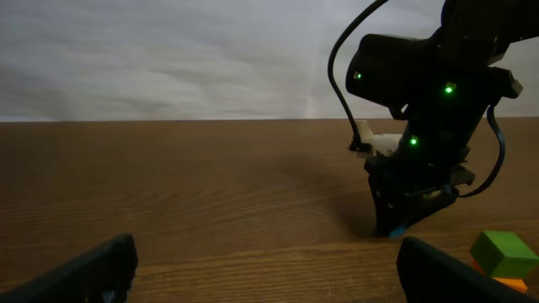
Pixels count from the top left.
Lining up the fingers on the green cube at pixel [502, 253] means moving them one hundred ninety-one millimetres to the right and ninety-seven millimetres down.
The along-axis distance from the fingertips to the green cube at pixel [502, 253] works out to ninety-five millimetres.
